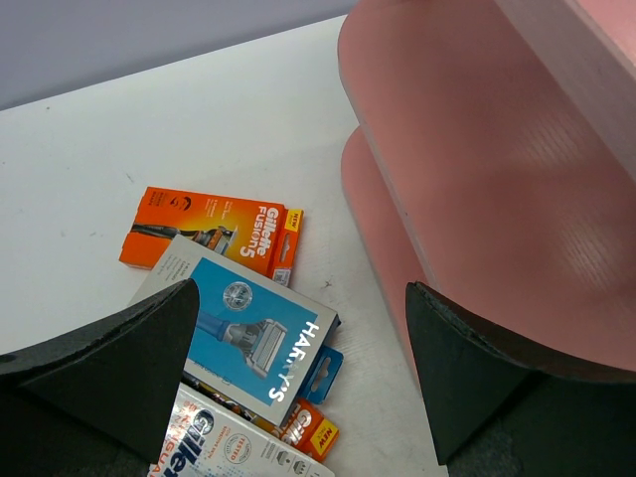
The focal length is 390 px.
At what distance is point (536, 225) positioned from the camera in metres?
0.236

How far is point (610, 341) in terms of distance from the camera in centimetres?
20.5

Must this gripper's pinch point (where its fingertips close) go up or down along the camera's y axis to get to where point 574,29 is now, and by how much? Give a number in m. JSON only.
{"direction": "up", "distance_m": 0.063}

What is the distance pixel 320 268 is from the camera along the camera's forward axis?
44.2cm

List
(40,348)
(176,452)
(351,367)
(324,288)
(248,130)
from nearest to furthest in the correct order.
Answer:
(40,348) < (176,452) < (351,367) < (324,288) < (248,130)

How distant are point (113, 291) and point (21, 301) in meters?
0.115

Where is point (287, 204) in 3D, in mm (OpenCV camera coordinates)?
(-34, -47, 478)

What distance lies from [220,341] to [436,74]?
0.290 metres

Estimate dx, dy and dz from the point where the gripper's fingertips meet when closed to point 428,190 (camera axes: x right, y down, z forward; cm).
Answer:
(7.8, -5.1, 10.2)

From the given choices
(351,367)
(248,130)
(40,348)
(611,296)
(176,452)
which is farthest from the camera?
(248,130)

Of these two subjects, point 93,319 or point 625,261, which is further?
point 93,319

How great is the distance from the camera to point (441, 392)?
10.8 centimetres

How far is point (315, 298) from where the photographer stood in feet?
1.406

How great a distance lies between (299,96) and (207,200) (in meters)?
0.204

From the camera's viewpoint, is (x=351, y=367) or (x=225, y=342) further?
(x=351, y=367)

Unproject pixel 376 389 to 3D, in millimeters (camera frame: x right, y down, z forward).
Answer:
(60, 145, 387)

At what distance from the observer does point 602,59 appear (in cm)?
7.9

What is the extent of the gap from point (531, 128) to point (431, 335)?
215 millimetres

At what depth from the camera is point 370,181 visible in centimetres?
45.0

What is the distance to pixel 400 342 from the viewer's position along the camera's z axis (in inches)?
15.80

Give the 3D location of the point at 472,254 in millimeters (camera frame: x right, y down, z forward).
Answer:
(93, 7, 231)

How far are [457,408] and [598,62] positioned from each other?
8.3cm

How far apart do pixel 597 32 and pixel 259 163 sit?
1.476 feet

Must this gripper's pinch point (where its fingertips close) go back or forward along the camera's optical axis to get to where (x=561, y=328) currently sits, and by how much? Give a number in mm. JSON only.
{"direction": "forward", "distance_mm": 60}

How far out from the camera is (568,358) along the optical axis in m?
0.079

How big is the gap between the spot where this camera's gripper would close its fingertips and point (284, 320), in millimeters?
222

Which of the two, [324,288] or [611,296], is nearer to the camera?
[611,296]
